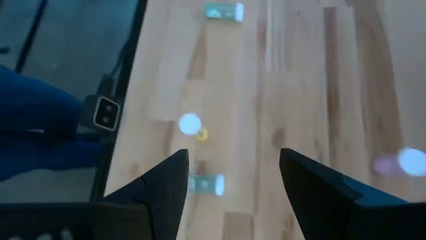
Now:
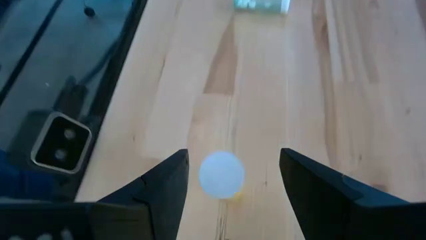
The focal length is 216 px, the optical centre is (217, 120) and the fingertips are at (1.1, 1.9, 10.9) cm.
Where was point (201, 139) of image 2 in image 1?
[185, 108]
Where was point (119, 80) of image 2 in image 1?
[132, 71]
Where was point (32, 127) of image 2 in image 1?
[90, 105]
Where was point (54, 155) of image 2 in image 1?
[103, 120]
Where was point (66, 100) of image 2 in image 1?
[103, 88]
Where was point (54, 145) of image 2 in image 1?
[102, 114]
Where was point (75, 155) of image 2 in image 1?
[113, 120]
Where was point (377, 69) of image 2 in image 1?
[292, 62]
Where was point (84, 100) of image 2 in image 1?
[112, 86]
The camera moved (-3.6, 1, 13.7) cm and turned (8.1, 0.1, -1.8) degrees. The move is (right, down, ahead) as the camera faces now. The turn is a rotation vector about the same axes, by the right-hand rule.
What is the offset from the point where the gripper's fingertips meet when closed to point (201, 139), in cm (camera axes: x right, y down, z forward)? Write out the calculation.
Match in image 1: (185, 108)
Lens distortion: small
Without the rotation = (185, 108) rotated by (-8.1, -0.1, 1.8) degrees = (184, 138)
Disparity in x = 184 - 201 = -17 px
Pixels from centre = 184 - 217 = -33 px
Depth = (focal length * move right - pixels from centre * move ahead) / disparity = (216 * (-3.6) - (-33) * 13.7) / (-17) = (-777.6 - (-452.1)) / (-17) = -325.5 / (-17) = 19.1 cm
Right of the camera = (x - centre x) * depth / focal length = (201 - 217) * 19.1 / 216 = -1.4 cm
Down from the camera = (y - centre y) * depth / focal length = (139 - 120) * 19.1 / 216 = 1.7 cm
From the fingertips = (right, down, depth) - fingertips = (-1.4, 1.7, 19.1) - (1.1, 1.9, 10.9) = (-2.5, -0.2, 8.2) cm
Between the fingers? no
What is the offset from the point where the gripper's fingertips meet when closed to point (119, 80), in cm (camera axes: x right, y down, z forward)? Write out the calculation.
Match in image 1: (132, 71)
Lens distortion: small
Without the rotation = (132, 71) rotated by (-8.1, -0.1, 1.8) degrees = (135, 100)
Disparity in y = 100 - 80 = 20 px
Pixels from centre = 100 - 120 = -20 px
Depth = (focal length * move down - pixels from centre * move ahead) / disparity = (216 * 1 - (-20) * 13.7) / 20 = (216 - (-274)) / 20 = 490 / 20 = 24.5 cm
Right of the camera = (x - centre x) * depth / focal length = (119 - 217) * 24.5 / 216 = -11.1 cm
Down from the camera = (y - centre y) * depth / focal length = (80 - 120) * 24.5 / 216 = -4.5 cm
From the fingertips = (right, down, depth) - fingertips = (-11.1, -4.5, 24.5) - (1.1, 1.9, 10.9) = (-12.2, -6.4, 13.6) cm
Between the fingers? no
